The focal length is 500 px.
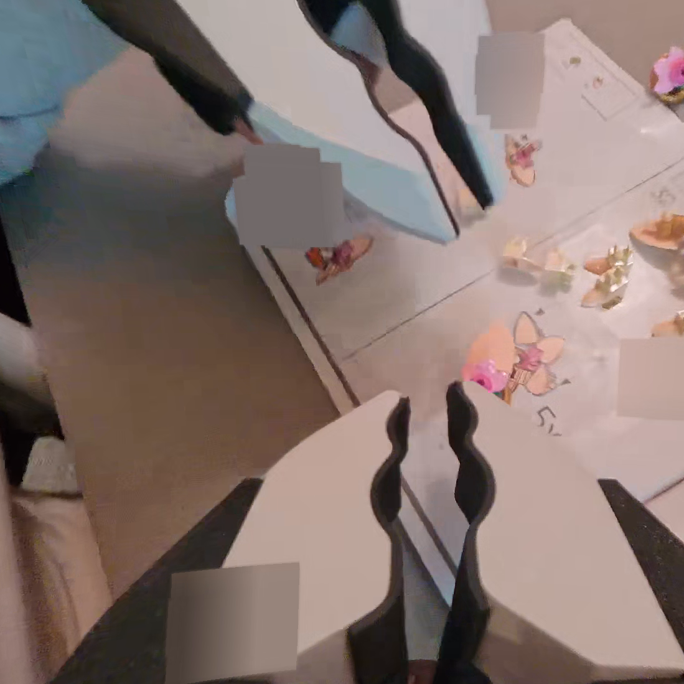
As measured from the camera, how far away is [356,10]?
6.42 inches

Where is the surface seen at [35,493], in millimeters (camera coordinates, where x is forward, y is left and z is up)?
(209, 112, -61)

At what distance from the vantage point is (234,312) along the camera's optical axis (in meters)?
0.219

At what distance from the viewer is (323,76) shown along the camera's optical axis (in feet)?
0.431

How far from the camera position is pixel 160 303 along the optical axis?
23.3cm

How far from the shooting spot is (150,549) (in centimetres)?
17.8

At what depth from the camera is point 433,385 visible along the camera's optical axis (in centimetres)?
17.6

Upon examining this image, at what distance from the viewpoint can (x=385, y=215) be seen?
0.457 ft

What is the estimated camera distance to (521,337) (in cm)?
17.4

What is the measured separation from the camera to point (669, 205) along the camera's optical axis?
183mm
